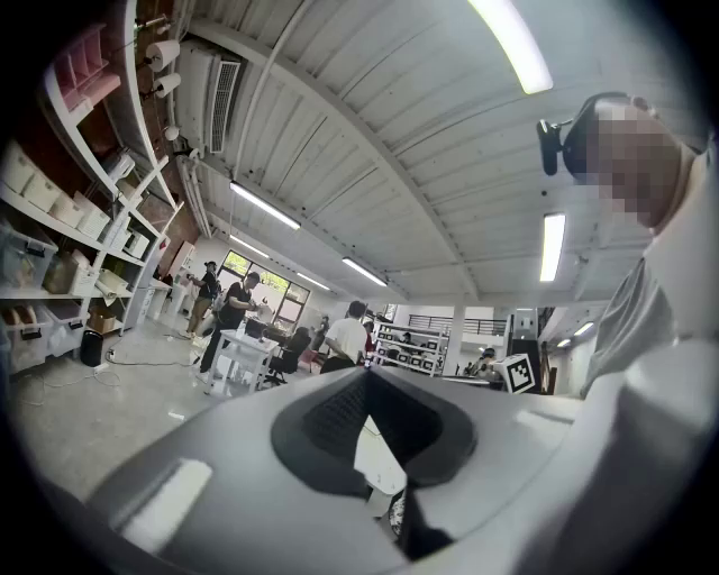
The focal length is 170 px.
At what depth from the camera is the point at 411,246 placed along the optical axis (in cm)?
276.8

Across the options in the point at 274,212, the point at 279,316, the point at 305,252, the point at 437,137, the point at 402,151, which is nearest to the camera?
the point at 437,137

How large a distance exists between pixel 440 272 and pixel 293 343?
10.141 feet

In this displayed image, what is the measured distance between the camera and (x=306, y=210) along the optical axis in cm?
265.9

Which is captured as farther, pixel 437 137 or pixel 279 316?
pixel 279 316

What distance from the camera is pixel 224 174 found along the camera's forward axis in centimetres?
192.7

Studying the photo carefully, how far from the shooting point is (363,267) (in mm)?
3318

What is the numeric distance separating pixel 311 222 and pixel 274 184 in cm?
92.7

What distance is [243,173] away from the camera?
207.0 cm

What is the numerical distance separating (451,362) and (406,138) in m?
3.939

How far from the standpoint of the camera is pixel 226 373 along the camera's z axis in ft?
6.695

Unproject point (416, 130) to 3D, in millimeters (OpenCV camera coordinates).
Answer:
(461, -1345, 1132)

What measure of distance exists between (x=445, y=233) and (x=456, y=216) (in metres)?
0.283

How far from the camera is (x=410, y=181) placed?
1.578 m

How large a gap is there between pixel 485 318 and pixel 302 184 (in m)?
8.659

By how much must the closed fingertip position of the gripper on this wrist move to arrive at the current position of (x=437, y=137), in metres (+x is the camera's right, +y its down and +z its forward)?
(0.639, -1.339, 1.012)

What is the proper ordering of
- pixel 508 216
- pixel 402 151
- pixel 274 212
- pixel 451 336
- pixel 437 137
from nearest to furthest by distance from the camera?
pixel 437 137
pixel 402 151
pixel 508 216
pixel 274 212
pixel 451 336

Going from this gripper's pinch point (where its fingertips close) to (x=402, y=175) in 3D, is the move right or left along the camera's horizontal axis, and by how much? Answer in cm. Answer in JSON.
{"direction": "right", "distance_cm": 38.4}

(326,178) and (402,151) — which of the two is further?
(326,178)

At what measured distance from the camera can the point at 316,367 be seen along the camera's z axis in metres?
4.670

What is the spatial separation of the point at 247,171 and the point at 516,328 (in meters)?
10.017

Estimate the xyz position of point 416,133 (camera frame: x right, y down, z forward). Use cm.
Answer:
(46.6, -133.8, 115.2)

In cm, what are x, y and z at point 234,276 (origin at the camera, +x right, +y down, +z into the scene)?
(-409.3, -26.3, 462.3)

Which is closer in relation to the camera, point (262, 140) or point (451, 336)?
point (262, 140)

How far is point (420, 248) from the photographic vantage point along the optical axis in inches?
107.97

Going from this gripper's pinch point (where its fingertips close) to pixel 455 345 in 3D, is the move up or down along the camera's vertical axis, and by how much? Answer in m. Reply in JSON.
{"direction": "down", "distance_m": 1.291}

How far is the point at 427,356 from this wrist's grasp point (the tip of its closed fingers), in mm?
3857
